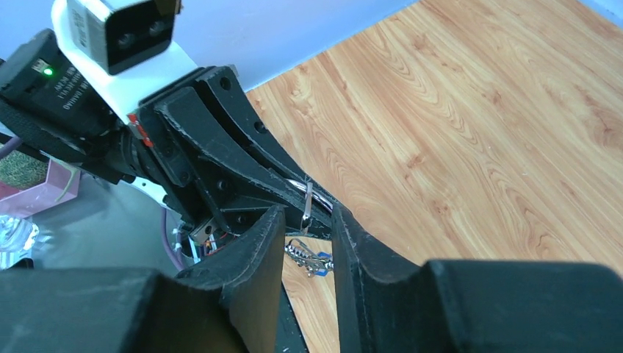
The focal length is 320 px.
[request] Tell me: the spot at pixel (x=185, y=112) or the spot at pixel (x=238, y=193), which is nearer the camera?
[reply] spot at pixel (x=185, y=112)
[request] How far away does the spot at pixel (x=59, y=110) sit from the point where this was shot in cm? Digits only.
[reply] 19.1
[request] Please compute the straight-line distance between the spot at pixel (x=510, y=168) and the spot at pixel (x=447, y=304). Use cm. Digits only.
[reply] 54.5
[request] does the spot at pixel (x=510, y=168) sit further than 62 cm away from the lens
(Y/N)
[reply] N
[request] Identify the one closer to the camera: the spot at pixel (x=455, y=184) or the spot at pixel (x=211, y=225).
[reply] spot at pixel (x=211, y=225)
